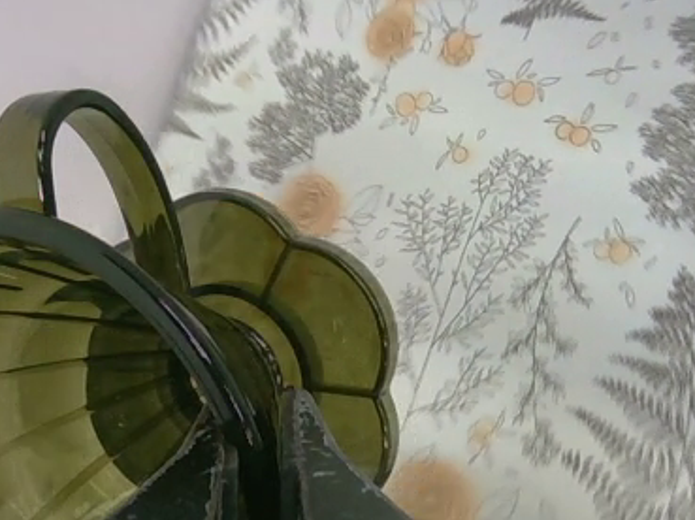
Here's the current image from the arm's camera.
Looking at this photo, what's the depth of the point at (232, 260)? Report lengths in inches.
7.2 in
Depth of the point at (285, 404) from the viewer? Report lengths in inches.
5.4 in
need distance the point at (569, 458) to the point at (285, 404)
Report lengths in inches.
10.2 in
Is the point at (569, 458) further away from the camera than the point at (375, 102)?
No
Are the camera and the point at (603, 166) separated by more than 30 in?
No
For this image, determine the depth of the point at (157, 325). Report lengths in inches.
4.6 in
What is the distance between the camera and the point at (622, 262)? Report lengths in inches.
14.3 in
